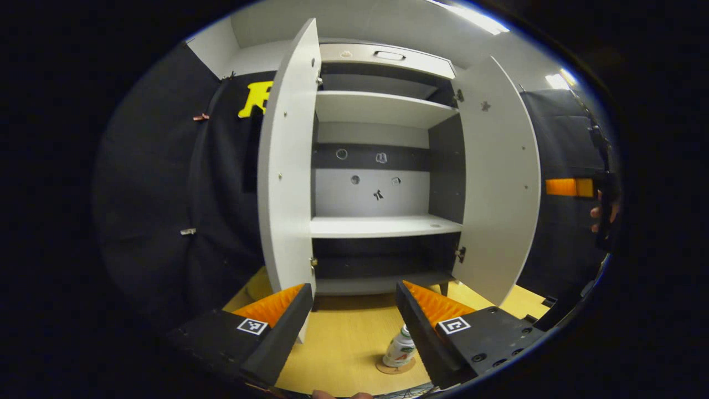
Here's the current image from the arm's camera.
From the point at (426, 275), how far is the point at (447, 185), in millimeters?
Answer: 384mm
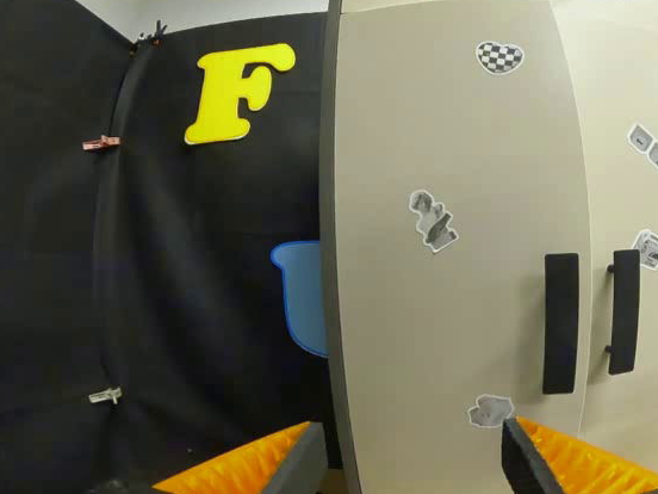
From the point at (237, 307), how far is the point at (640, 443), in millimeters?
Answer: 899mm
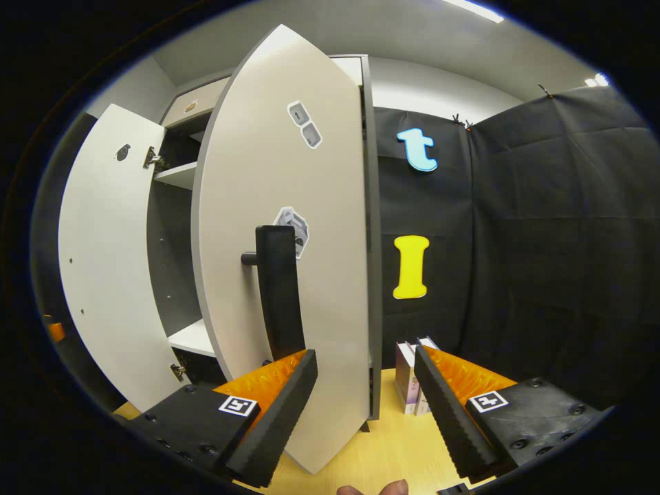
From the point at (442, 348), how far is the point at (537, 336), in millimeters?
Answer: 567mm
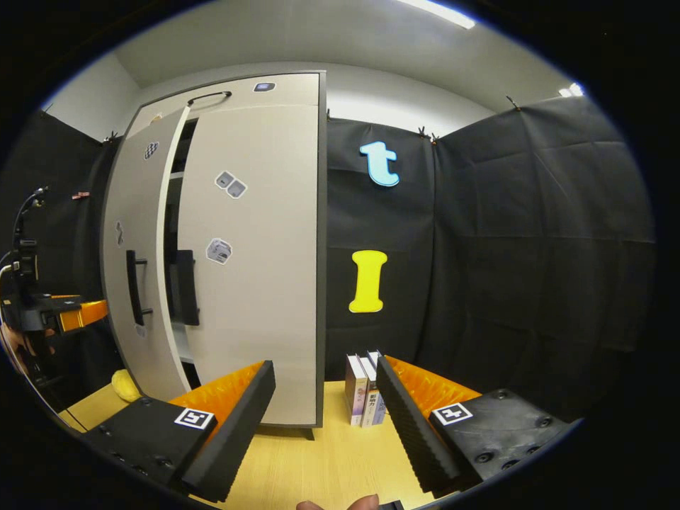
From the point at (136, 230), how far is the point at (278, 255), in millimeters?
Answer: 237mm
